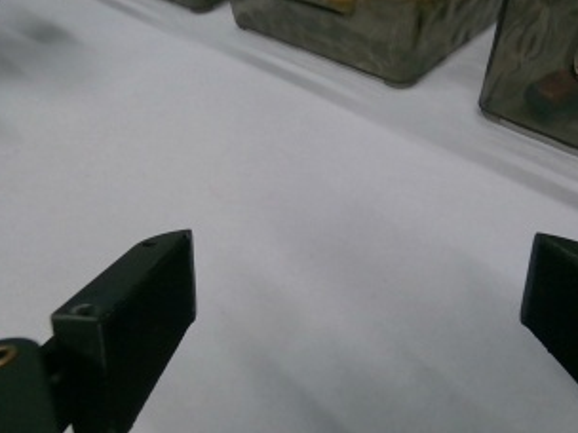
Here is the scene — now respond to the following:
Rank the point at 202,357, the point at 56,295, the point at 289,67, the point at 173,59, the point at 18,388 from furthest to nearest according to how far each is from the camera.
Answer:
the point at 173,59, the point at 289,67, the point at 56,295, the point at 202,357, the point at 18,388

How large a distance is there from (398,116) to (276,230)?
9.0 centimetres

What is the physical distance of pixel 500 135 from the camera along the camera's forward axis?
0.186 m

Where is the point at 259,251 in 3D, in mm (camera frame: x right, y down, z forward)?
(-11, 14, 163)

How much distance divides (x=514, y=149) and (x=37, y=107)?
10.58 inches

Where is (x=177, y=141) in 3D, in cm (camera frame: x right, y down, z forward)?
(-5.7, -3.9, 21.7)

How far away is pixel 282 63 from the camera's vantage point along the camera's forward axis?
0.836 ft

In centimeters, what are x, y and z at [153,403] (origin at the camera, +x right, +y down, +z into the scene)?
(-4.2, 5.8, 13.0)

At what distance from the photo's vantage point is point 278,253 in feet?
0.527

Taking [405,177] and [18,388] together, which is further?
[405,177]

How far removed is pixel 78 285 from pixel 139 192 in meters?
0.051

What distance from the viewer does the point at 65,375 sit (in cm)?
6.3

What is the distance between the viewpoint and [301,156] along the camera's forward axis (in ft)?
0.642

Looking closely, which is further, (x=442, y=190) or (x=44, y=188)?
(x=44, y=188)

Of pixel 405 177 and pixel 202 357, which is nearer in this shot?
pixel 202 357

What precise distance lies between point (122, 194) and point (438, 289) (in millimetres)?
145

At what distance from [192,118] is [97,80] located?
0.089 meters

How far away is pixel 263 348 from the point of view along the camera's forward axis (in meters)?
0.136

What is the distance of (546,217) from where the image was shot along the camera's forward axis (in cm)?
15.3

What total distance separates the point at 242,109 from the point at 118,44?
5.47 inches

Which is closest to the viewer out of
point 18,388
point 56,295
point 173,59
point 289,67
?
point 18,388

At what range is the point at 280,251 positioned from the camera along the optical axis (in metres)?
0.161

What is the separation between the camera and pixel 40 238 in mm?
185
